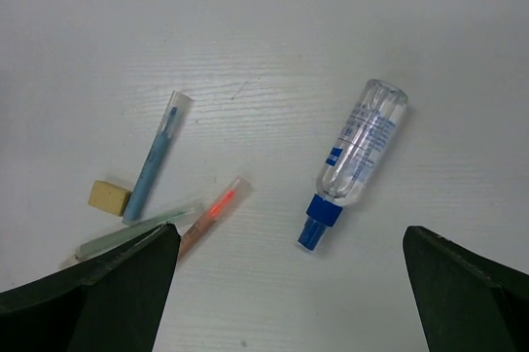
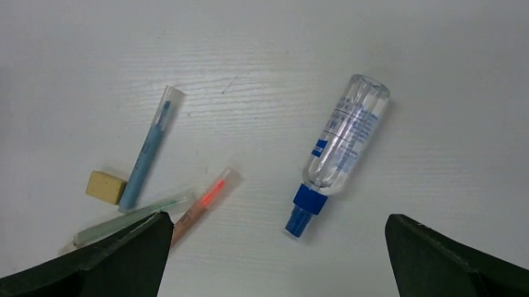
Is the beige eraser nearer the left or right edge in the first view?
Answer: left
